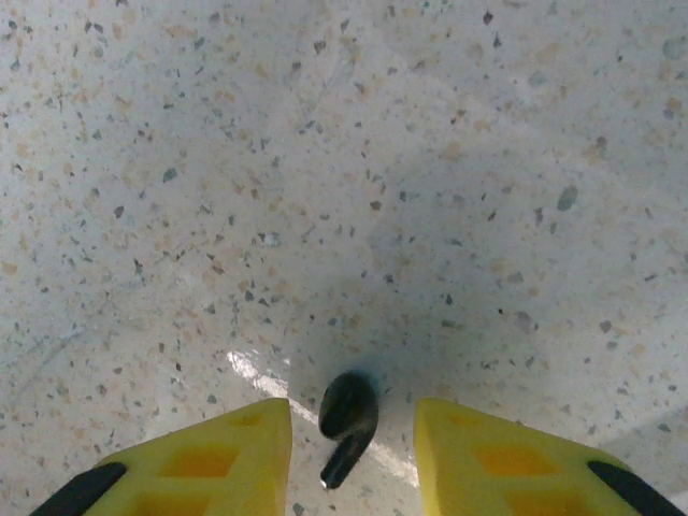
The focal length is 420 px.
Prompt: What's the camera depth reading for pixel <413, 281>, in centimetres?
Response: 9.9

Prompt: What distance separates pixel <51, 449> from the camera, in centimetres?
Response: 13.2

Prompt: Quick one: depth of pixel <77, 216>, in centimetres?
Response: 11.7

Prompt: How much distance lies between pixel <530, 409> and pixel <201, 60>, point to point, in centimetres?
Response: 11.5

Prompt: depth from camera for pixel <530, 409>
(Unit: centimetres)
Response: 9.8

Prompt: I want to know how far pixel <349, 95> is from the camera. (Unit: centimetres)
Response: 9.6

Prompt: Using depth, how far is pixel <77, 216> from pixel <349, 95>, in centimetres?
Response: 8.3

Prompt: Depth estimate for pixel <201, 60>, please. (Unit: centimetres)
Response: 10.2

